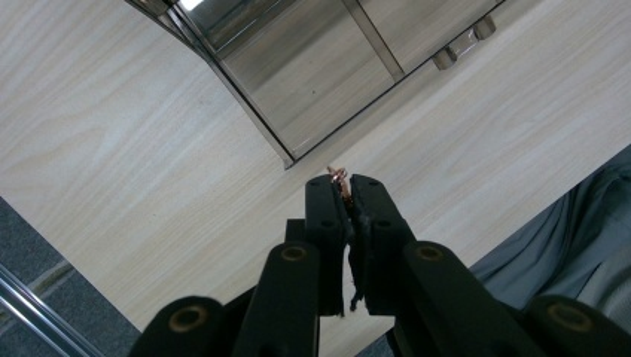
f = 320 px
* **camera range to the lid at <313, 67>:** 208 mm.
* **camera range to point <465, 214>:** 227 mm.
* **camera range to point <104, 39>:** 199 mm.
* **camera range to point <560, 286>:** 277 mm.
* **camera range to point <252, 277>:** 223 mm.
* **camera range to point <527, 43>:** 215 mm.
